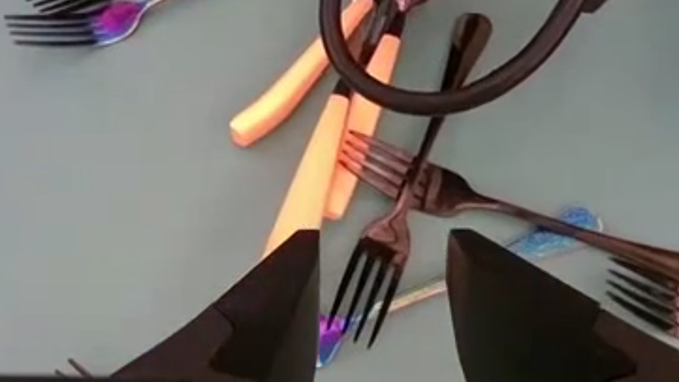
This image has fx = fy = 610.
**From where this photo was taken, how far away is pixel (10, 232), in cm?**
27.9

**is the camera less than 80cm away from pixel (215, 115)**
Yep

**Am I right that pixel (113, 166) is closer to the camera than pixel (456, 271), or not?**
Nope

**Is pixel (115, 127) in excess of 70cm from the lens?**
Nope

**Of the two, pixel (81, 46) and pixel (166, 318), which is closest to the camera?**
pixel (166, 318)

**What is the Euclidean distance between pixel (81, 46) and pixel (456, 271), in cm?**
28.2

